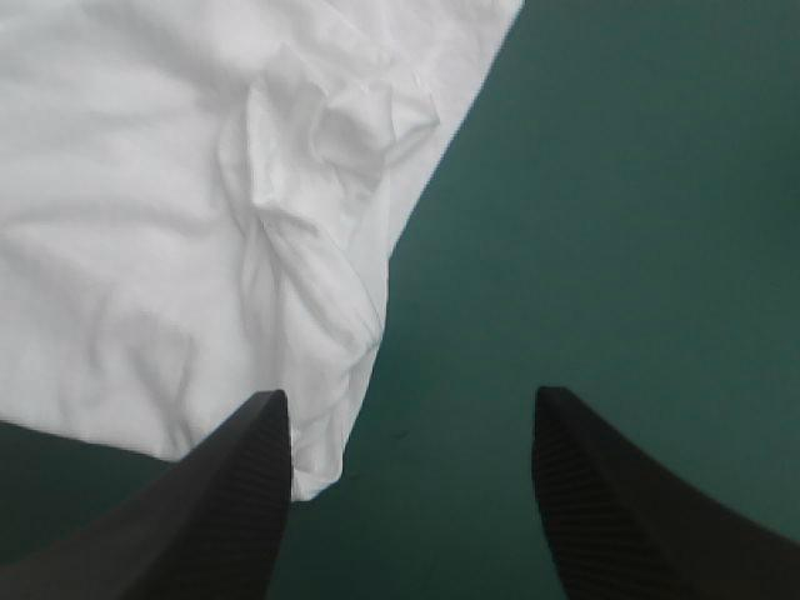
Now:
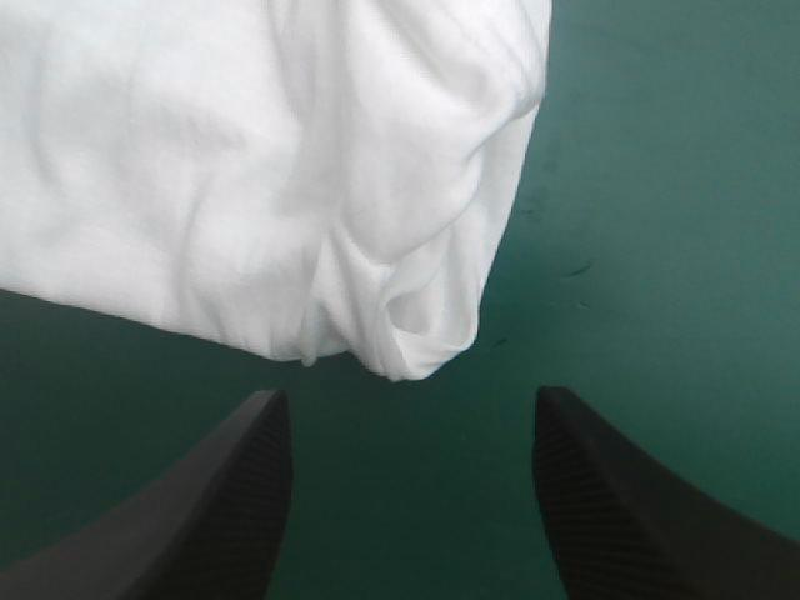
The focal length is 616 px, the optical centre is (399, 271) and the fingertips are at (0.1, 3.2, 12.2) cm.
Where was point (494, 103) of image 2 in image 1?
[356, 349]
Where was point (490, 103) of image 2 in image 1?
[354, 349]
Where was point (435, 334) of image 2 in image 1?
[317, 472]
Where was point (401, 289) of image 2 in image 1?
[304, 443]
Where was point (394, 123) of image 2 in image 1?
[306, 357]
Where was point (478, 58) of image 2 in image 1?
[349, 328]
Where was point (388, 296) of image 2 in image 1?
[296, 448]
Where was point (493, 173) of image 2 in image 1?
[355, 380]
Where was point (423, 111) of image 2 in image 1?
[321, 352]
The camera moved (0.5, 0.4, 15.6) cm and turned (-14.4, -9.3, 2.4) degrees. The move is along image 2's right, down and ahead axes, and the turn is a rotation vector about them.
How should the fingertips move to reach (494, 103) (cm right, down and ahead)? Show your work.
Same point in image 1: (356, 349)
Lens distortion: small
Corrected for the turn = (356, 349) rotated by (14.4, 9.3, -2.4) degrees = (457, 193)
Parallax in y = 193 − 103 = 90 px
Pixels from centre = 193 − 271 = -78 px
Depth = (focal length × move down − pixels from centre × move ahead) ÷ parallax = (616 × 0.4 − (-78) × 15.6) ÷ 90 = (246.4 − (-1216.8)) ÷ 90 = 1463.2 ÷ 90 = 16.3 cm
Right of the camera = (x − centre x) × depth ÷ focal length = (494 − 399) × 16.3 ÷ 616 = 2.5 cm
Down from the camera = (y − centre y) × depth ÷ focal length = (103 − 271) × 16.3 ÷ 616 = -4.4 cm
Offset = (right, down, depth) − fingertips = (2.5, -4.4, 16.3) − (0.1, 3.2, 12.2) = (2.4, -7.6, 4.1) cm
Between the fingers? no
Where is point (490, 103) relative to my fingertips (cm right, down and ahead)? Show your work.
Same point in image 1: (354, 349)
Lens distortion: small
Corrected for the turn = (354, 349) rotated by (14.4, 9.3, -2.4) degrees = (455, 193)
Parallax in y = 193 − 103 = 90 px
Pixels from centre = 193 − 271 = -78 px
Depth = (focal length × move down − pixels from centre × move ahead) ÷ parallax = (616 × 0.4 − (-78) × 15.6) ÷ 90 = (246.4 − (-1216.8)) ÷ 90 = 1463.2 ÷ 90 = 16.3 cm
Right of the camera = (x − centre x) × depth ÷ focal length = (490 − 399) × 16.3 ÷ 616 = 2.4 cm
Down from the camera = (y − centre y) × depth ÷ focal length = (103 − 271) × 16.3 ÷ 616 = -4.4 cm
Offset = (right, down, depth) − fingertips = (2.4, -4.4, 16.3) − (0.1, 3.2, 12.2) = (2.3, -7.6, 4.1) cm
Between the fingers? no
